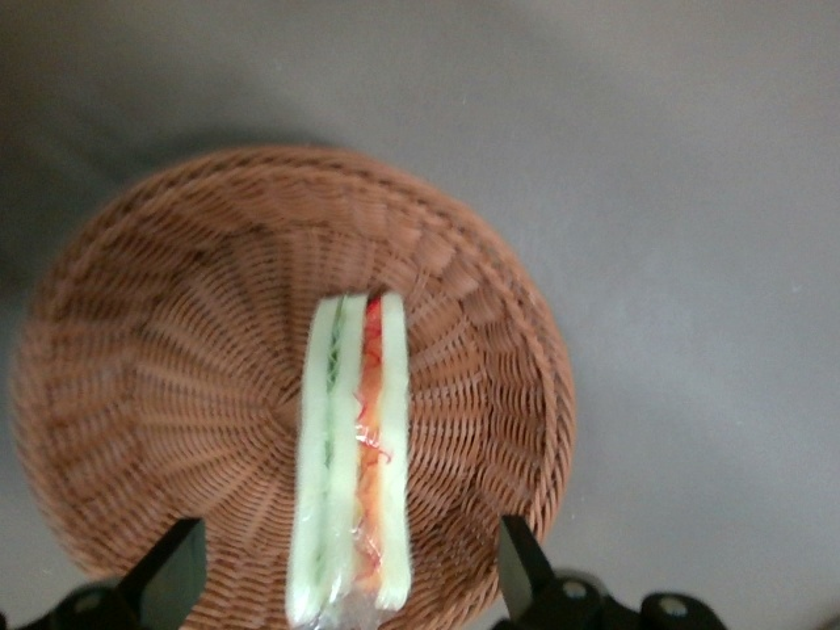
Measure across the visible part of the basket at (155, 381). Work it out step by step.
Actual span ≈ 27.8 cm
Edges: (13, 387), (571, 387)
Apparent span = 571 - 13 = 558 px
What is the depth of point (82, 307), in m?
0.253
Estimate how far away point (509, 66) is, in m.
0.271
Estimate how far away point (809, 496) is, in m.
0.325
